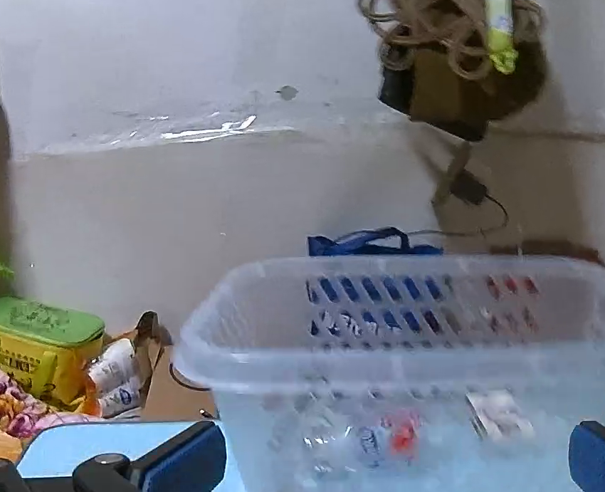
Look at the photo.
Prompt: Is it more than 82 inches from the camera to the surface at (602, 259)? (yes/no)
Response: No.

Prompt: Is it more than 100 inches from the camera to the surface at (146, 315)? (yes/no)
Response: No.

Prompt: Is it more than 70 inches from the camera to the surface at (409, 167)? (yes/no)
Response: No.

